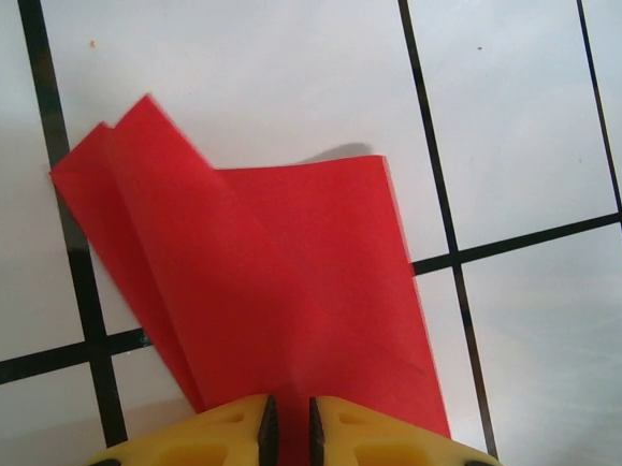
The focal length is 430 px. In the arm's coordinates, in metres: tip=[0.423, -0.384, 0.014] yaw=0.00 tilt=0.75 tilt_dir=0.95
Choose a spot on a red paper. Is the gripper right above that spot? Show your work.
Red paper: pixel (264, 278)
Where the gripper would land: (290, 414)
Offset right in the picture ≈ -0.007 m
Offset up in the picture ≈ 0.030 m
Picture right, in the arm's axes = (cos(yaw), sin(yaw)) = (cos(0.00), sin(0.00)) = (1.000, 0.000)
Picture up, in the arm's axes = (-sin(yaw), cos(yaw)) = (0.000, 1.000)
Move = offset right * picture right + offset up * picture up = -0.007 * (1.000, 0.000) + 0.030 * (0.000, 1.000) = (-0.007, 0.030) m
Target = tip + move = (0.423, -0.384) + (-0.007, 0.030) = (0.416, -0.354) m
Length of the move = sqrt((-0.007)^2 + 0.030^2) = 0.031 m
Lined up (within 0.02 m)? 0.031 >= 0.02, so no
